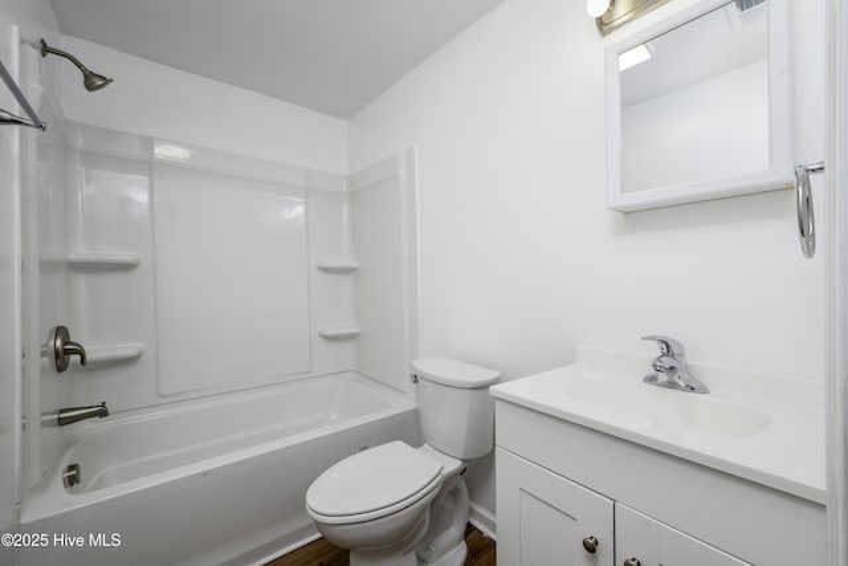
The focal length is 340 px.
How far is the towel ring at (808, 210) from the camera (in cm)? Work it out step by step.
Endpoints: (809, 163), (809, 258)
Physical span ≈ 18.7 cm
Apparent span = 258 - 163 = 95 px
Distance = focal length × physical span / apparent span = 340 × 18.7 / 95 = 66.9 cm
